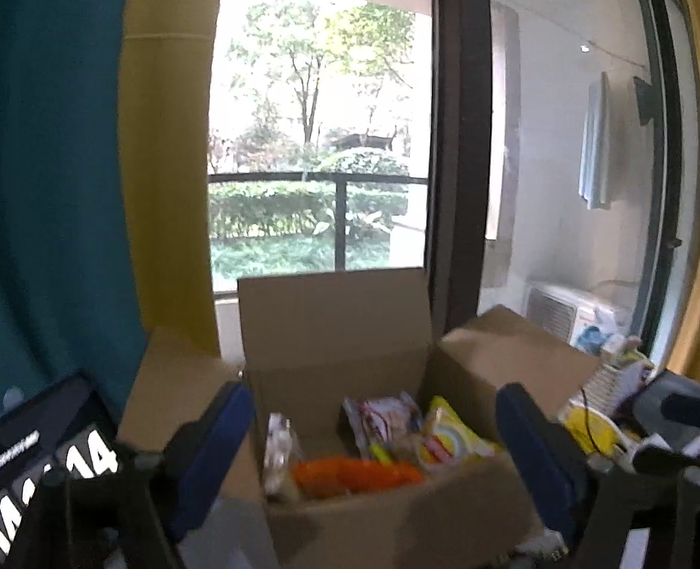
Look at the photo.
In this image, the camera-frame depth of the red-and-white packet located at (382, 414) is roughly 441 millimetres.
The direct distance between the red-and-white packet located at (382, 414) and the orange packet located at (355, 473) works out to 185 millimetres.
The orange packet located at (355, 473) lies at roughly 261 millimetres from the camera.
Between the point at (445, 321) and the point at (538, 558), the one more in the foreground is the point at (538, 558).
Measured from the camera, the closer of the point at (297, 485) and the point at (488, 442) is the point at (297, 485).
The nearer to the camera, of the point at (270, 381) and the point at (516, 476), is the point at (516, 476).
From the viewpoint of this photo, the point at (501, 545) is 260 millimetres away.
